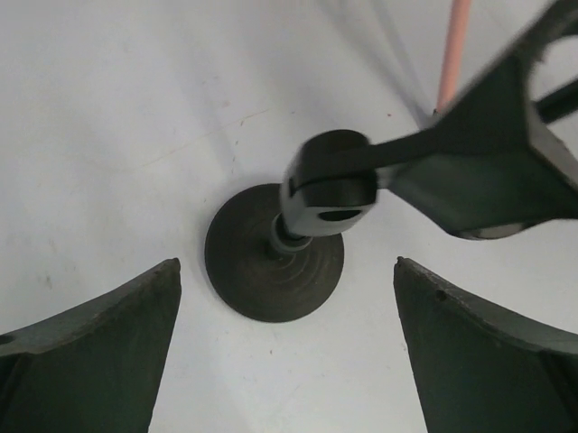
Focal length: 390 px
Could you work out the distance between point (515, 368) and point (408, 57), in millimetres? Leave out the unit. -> 373
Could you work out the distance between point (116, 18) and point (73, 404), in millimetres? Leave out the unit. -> 378
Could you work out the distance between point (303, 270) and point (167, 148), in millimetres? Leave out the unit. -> 158
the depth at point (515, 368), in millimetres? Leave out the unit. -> 69
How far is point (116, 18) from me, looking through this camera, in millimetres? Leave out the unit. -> 359
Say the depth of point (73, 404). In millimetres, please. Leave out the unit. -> 76
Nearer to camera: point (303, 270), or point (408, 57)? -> point (303, 270)
